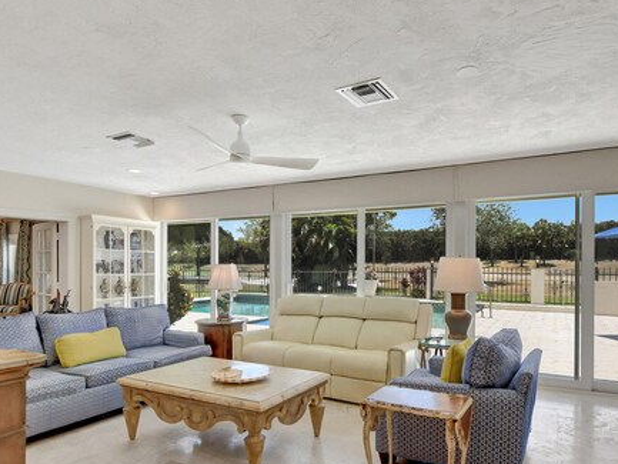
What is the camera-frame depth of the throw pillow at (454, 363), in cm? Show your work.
Edge pixels: (466, 338), (453, 383)
True size across the view ~ 30.0 cm
Apparent size = sqrt((466 - 453)**2 + (383 - 338)**2) = 47 px
Focal length ~ 420 px
Depth = focal length * true size / apparent size = 420 * 30.0 / 47 = 268.1 cm
